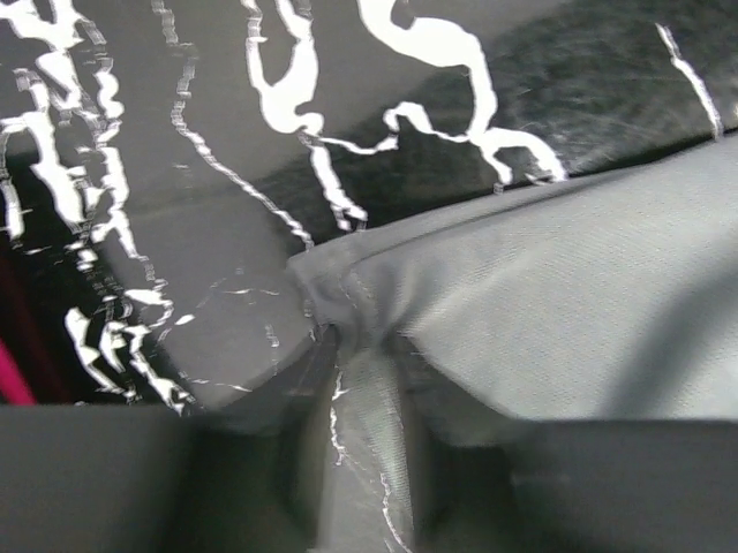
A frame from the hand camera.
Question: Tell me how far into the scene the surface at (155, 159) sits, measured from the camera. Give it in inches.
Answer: The depth is 5.8 in.

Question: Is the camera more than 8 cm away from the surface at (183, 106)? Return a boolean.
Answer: True

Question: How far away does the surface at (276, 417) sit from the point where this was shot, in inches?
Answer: That's 2.9 in.

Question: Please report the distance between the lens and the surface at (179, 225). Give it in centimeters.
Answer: It's 15.2 cm away.

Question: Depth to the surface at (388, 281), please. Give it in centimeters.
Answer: Around 14.4 cm.

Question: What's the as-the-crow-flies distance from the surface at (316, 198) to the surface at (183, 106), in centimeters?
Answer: That's roughly 5.1 cm.

